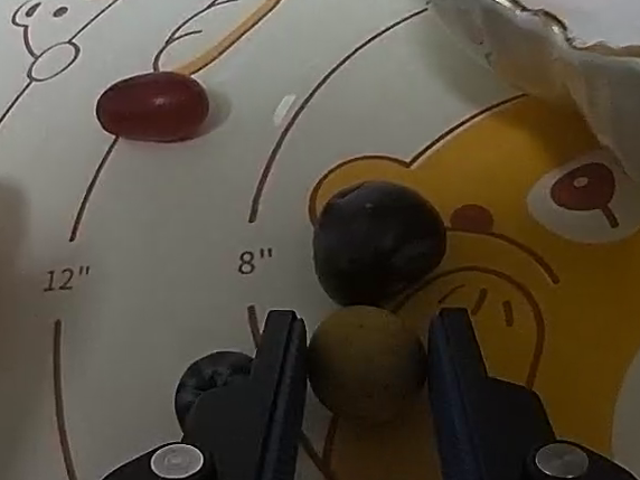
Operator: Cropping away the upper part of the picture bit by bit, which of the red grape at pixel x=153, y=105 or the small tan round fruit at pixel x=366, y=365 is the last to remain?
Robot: the small tan round fruit
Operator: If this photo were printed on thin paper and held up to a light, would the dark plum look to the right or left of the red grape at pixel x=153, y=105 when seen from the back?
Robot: left
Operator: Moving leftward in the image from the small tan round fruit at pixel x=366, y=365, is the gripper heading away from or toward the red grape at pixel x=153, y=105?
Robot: toward
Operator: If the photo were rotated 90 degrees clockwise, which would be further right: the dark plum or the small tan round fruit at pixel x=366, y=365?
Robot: the dark plum
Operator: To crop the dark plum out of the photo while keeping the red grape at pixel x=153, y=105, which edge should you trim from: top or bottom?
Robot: bottom
